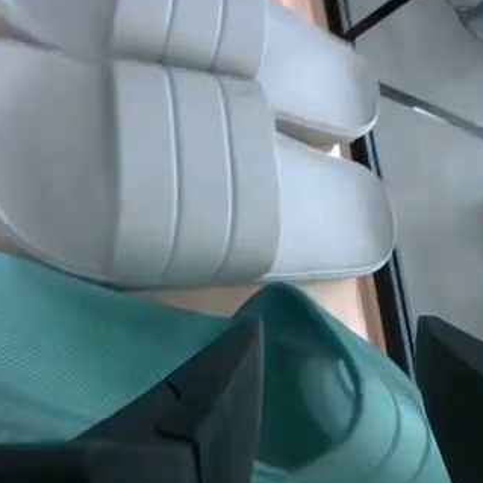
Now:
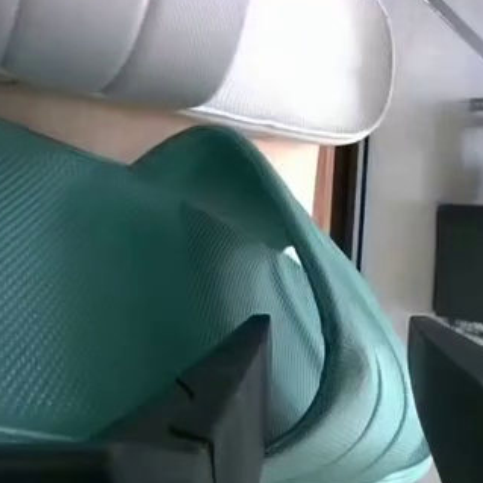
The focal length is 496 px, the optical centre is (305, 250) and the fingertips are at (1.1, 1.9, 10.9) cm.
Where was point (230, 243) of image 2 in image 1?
[302, 360]
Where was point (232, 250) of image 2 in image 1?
[304, 365]
